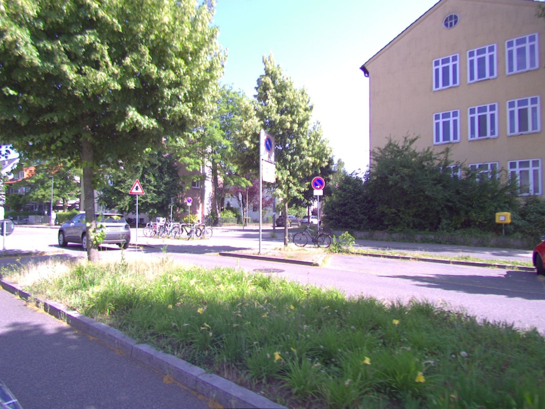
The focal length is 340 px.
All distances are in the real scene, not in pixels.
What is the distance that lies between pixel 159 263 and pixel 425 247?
12.4m

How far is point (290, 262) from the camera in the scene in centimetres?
1092

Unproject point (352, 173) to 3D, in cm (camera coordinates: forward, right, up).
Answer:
(2318, 534, 198)

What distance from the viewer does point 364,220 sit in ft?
64.6

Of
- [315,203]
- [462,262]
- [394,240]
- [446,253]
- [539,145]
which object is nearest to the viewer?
[462,262]

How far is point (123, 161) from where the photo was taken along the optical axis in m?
7.85

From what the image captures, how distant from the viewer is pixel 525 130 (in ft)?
67.9

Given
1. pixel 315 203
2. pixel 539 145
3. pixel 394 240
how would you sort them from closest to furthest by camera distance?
pixel 394 240, pixel 539 145, pixel 315 203

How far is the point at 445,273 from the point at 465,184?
9.94m

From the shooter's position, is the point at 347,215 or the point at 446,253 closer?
the point at 446,253

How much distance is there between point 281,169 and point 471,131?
50.6 feet

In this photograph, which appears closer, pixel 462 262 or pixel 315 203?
pixel 462 262

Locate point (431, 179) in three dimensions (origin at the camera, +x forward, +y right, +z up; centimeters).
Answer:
(1715, 777, 118)

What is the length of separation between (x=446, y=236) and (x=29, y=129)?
17.4 m

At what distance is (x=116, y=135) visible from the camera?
8.43 metres

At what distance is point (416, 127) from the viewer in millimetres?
24257

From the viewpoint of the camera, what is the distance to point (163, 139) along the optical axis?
721 centimetres

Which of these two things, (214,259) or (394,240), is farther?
(394,240)

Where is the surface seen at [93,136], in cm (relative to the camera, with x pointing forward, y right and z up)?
(752, -409, 150)

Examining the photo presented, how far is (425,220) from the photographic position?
720 inches

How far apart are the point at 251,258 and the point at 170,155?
5.46m

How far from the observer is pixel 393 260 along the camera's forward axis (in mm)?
13241

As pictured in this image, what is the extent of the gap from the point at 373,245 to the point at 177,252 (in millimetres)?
9659
